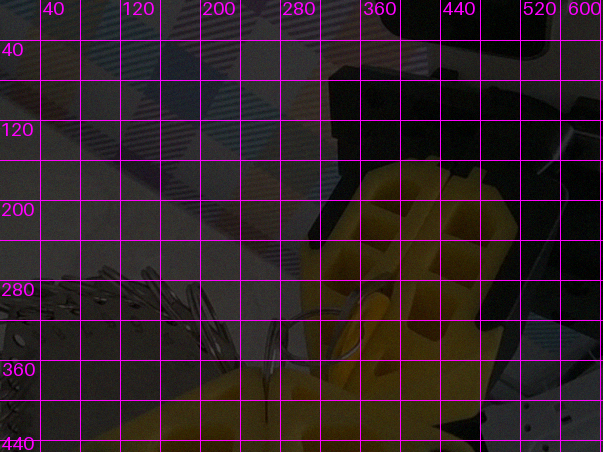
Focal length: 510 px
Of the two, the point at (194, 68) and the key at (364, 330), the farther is the point at (194, 68).
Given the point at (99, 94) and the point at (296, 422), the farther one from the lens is the point at (99, 94).
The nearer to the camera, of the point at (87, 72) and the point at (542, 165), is the point at (542, 165).
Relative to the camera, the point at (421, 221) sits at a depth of 12.5 centimetres.
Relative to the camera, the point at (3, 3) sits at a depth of 63.1 centimetres.
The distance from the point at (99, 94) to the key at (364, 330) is 67.2 centimetres.
